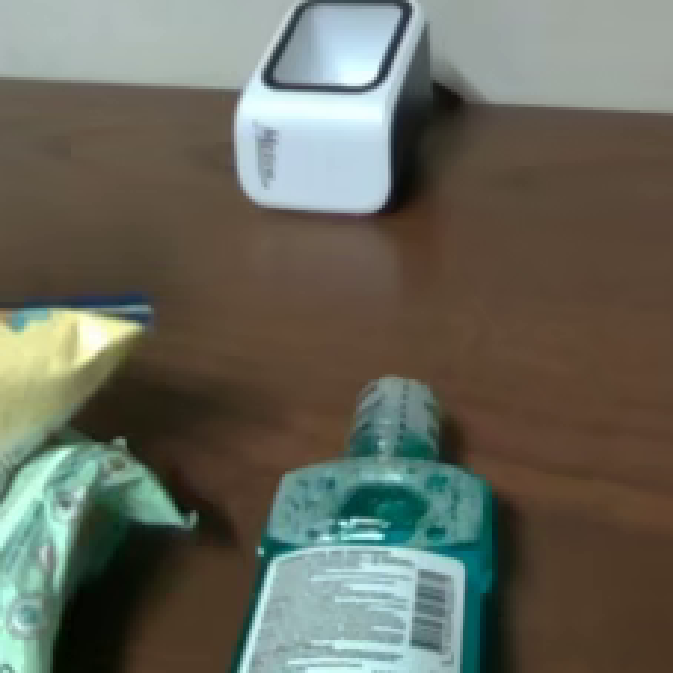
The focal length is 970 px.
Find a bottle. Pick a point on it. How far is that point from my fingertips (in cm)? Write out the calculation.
Where the fingertips would meet: pixel (439, 574), depth: about 9.5 cm
Bottle: pixel (354, 668), depth: about 23.8 cm
Ahead = object depth - fingertip depth = 23.8 - 9.5 = 14.3 cm
Right of the fingertips: about -2.2 cm
Down from the fingertips: about 7.6 cm
Total distance = sqrt(ahead^2 + right^2 + down^2) = sqrt(14.3^2 + (-2.2)^2 + 7.6^2) = 16.3 cm
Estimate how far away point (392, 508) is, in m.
0.28
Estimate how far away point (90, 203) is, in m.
0.55
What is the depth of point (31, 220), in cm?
53.8
